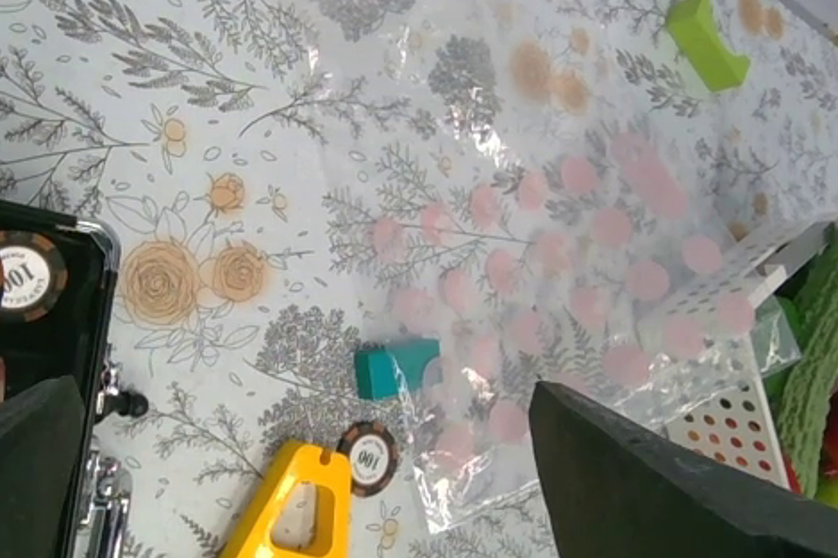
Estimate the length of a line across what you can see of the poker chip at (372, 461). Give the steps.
Physical size ≈ 3.9 cm
Edges: (359, 422), (381, 488)
Apparent size = sqrt((381 - 359)^2 + (488 - 422)^2) = 70 px
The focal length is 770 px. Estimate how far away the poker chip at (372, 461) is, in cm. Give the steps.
Depth = focal length * physical size / apparent size = 770 * 3.9 / 70 = 42.9 cm
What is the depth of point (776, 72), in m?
0.668
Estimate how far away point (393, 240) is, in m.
0.430
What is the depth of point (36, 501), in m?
0.123
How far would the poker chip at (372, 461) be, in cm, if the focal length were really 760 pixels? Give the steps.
Depth = focal length * physical size / apparent size = 760 * 3.9 / 70 = 42.3 cm
